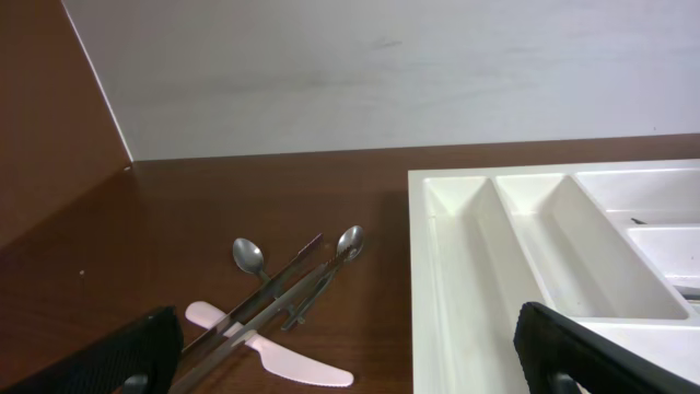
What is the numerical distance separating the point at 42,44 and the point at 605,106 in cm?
87.0

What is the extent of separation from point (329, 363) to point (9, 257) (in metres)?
0.464

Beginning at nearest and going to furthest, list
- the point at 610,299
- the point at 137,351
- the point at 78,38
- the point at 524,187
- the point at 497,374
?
the point at 137,351 → the point at 497,374 → the point at 610,299 → the point at 524,187 → the point at 78,38

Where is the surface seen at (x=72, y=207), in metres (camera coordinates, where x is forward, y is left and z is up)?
(0.555, 0.441, -0.015)

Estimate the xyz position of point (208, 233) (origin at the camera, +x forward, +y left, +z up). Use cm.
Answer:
(44.7, 18.1, -4.5)

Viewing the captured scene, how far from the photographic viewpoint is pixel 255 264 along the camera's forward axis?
1.217 feet

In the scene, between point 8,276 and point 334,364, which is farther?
point 8,276

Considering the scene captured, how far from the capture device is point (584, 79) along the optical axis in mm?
526

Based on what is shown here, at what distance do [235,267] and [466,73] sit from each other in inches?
17.04

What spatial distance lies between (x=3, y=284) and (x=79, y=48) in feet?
1.333

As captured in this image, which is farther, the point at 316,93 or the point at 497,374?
the point at 316,93

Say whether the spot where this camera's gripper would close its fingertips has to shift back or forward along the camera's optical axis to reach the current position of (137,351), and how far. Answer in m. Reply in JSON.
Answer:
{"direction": "back", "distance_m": 0.019}

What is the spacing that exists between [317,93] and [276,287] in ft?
1.159

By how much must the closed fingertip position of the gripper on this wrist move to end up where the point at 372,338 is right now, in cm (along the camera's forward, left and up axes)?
(19.1, -1.7, -8.0)

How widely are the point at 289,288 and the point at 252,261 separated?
5.4 centimetres

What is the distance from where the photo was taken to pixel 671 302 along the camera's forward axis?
0.233m

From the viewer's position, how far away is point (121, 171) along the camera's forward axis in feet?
2.179

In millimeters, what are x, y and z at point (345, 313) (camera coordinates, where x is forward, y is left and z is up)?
(312, 6, -102)

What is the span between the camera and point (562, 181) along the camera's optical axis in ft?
1.259

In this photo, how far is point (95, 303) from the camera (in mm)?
359

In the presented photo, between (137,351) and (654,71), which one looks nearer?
(137,351)

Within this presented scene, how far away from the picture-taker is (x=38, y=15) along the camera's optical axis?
0.538 m

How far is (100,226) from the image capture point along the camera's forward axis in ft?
1.623

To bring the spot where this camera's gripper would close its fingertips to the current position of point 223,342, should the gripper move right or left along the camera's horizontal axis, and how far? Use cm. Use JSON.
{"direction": "left", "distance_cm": 10.6}

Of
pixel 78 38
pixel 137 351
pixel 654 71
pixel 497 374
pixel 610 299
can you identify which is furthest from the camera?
pixel 78 38

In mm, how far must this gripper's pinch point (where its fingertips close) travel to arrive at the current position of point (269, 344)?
222

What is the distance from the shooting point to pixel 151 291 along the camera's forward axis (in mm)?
366
